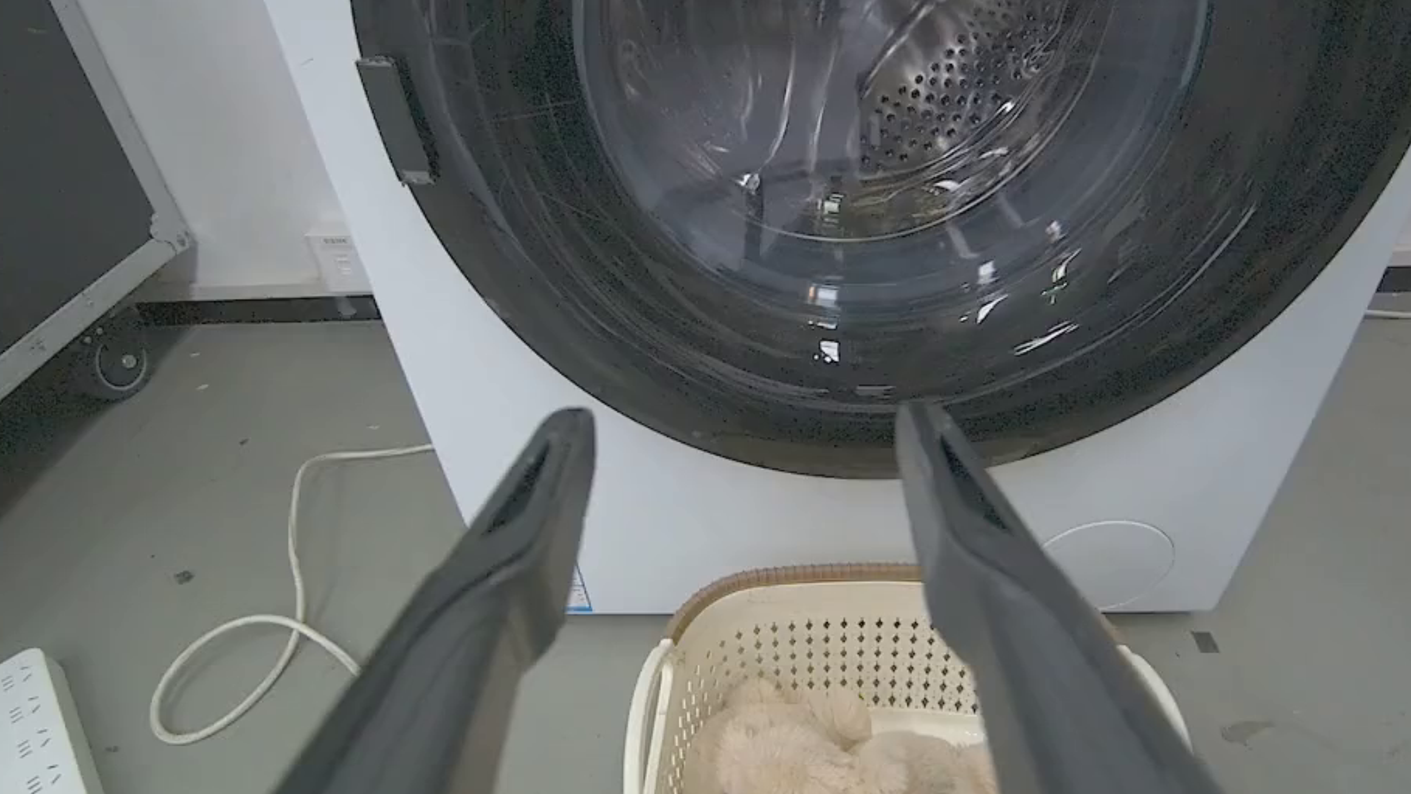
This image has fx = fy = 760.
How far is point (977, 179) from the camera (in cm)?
44.4
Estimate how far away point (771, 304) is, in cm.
46.9
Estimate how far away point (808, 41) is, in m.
0.41
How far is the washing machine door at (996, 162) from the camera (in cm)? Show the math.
Real span ≈ 46.6 cm
Edges: (431, 162), (1397, 162)
Span in the image = 1397 − 431 = 966 px
Depth = focal length × real span ÷ span in the image = 760 × 46.6 ÷ 966 = 36.7 cm
